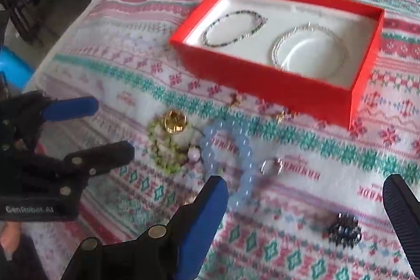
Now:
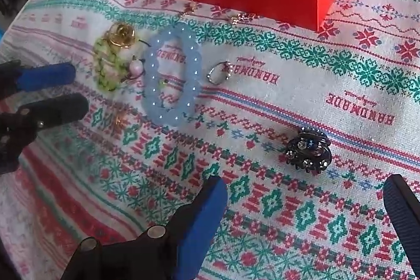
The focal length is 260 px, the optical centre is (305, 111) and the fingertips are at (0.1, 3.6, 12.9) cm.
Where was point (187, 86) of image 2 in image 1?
[244, 177]
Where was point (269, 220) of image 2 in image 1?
out of view
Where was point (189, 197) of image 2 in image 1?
[253, 265]
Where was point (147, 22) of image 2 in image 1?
[197, 109]
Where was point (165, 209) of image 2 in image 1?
[235, 275]
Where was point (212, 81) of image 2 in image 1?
[264, 173]
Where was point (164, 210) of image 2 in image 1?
[235, 275]
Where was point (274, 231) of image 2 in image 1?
out of view
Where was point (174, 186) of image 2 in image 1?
[240, 257]
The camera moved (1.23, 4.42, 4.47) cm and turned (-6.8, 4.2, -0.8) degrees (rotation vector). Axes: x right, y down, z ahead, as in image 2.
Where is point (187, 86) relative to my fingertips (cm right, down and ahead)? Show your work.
Match in image 1: (244, 177)
Lens distortion: too large to triangulate
Depth ≈ 15.8 cm
Right of the camera ≈ -7.7 cm
Down from the camera ≈ -1.6 cm
From the fingertips = (right, down, depth) − fingertips = (-7.7, -1.6, 15.8) − (0.1, 3.6, 12.9) = (-7.8, -5.2, 2.9) cm
Would closing now pinch that exact spot? no
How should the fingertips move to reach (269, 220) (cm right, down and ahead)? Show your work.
Match in image 1: out of view, so can't triangulate
Depth ≈ 11.9 cm
Right of the camera ≈ -1.8 cm
Down from the camera ≈ 5.3 cm
From the fingertips = (right, down, depth) − fingertips = (-1.8, 5.3, 11.9) − (0.1, 3.6, 12.9) = (-1.9, 1.7, -1.0) cm
Would closing now pinch that exact spot? maybe
